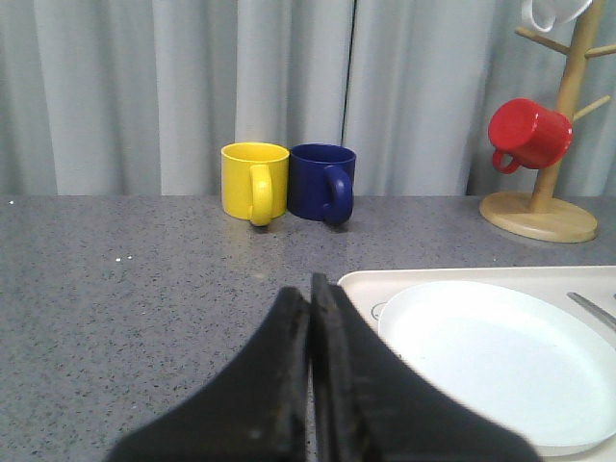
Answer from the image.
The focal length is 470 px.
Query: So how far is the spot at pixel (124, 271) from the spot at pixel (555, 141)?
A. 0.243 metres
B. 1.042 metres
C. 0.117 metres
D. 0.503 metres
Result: D. 0.503 metres
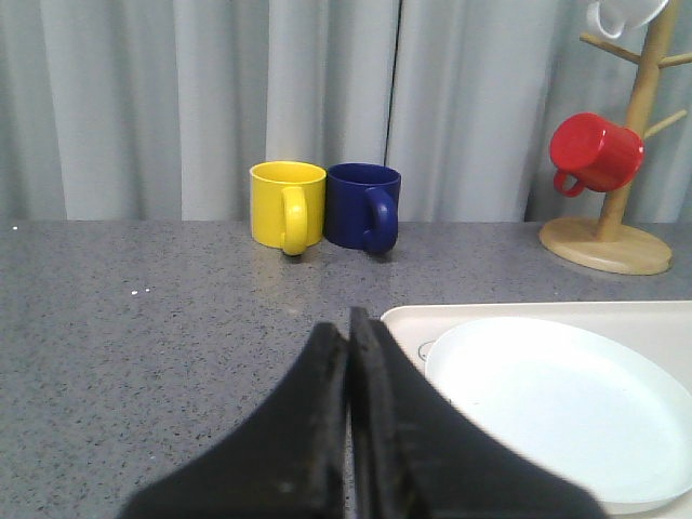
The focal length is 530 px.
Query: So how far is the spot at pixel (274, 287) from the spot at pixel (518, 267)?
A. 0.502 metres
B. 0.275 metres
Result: B. 0.275 metres
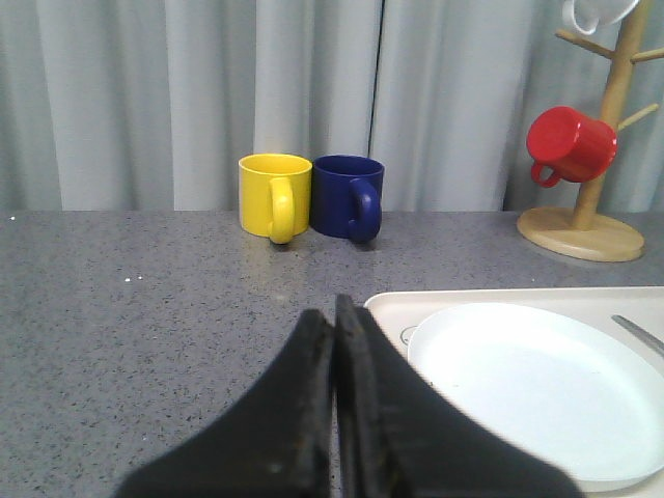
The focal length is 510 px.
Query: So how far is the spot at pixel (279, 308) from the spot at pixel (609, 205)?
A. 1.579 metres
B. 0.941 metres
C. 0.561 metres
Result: C. 0.561 metres
